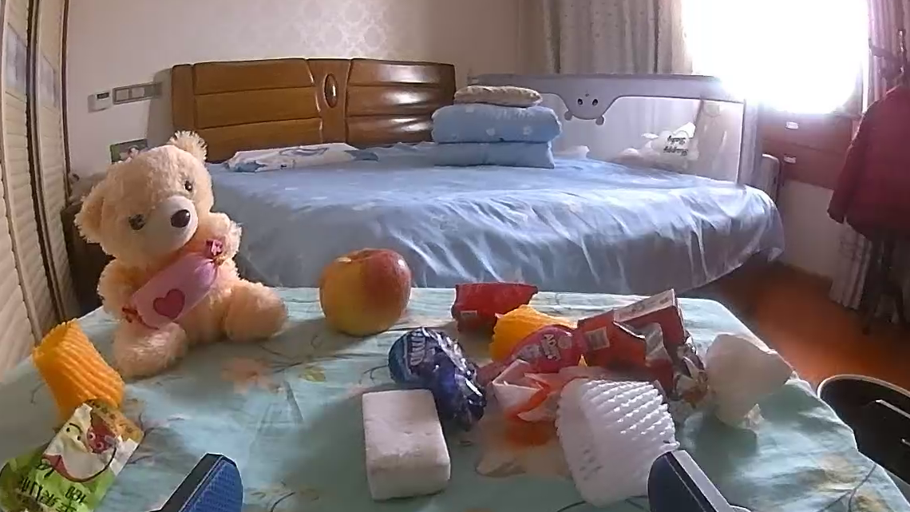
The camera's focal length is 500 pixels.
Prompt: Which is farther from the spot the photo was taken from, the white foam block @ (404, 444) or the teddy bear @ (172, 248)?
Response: teddy bear

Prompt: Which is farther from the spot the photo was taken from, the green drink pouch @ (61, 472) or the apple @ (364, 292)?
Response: apple

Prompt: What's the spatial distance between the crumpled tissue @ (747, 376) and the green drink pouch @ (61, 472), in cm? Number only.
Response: 45

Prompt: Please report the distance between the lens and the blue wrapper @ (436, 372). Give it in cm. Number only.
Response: 34

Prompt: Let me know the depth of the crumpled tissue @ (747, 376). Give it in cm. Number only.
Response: 30

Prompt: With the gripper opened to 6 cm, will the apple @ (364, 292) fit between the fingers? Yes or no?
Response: No.

